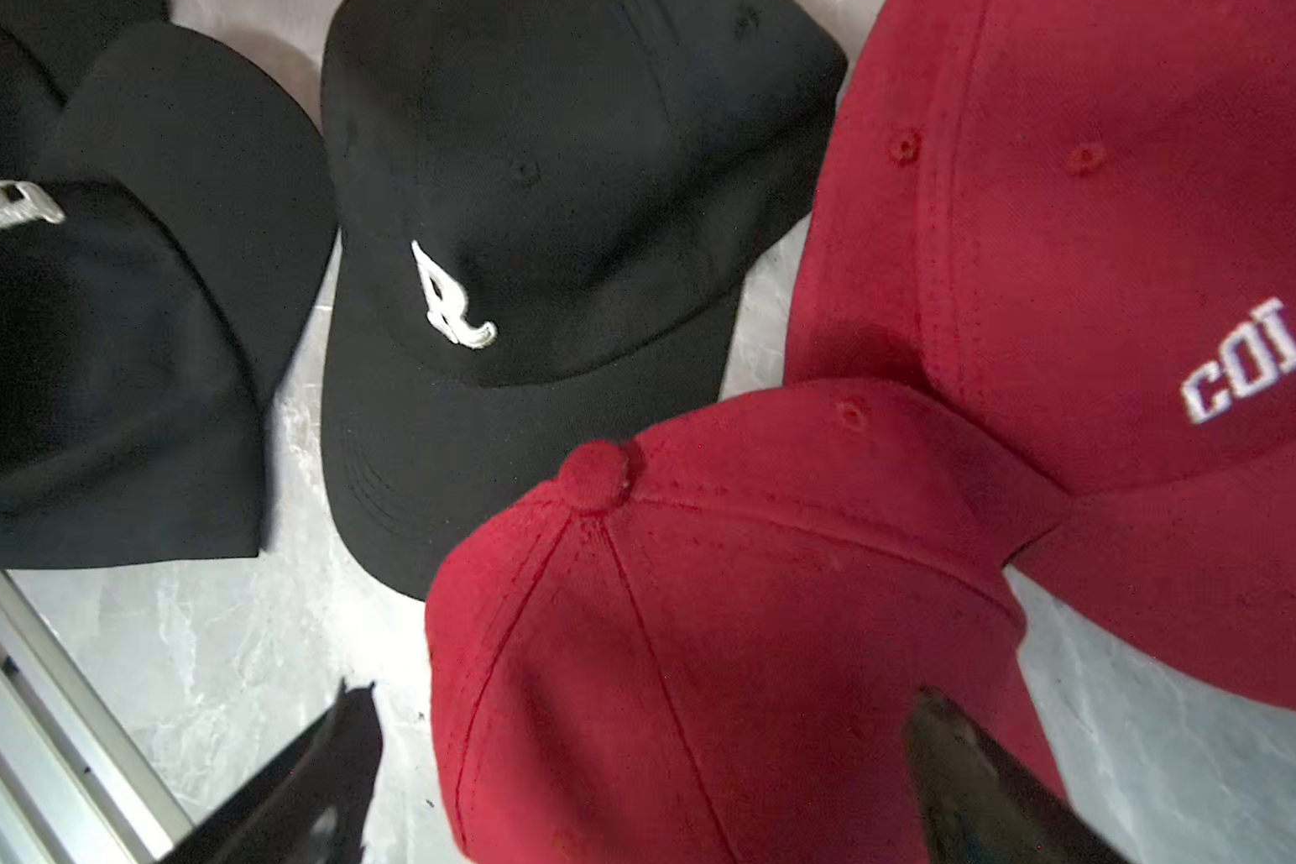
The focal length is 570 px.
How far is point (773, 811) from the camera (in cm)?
10.4
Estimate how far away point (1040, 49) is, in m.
0.122
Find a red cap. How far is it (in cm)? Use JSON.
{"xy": [694, 625], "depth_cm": 11.1}
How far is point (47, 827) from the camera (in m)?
0.253
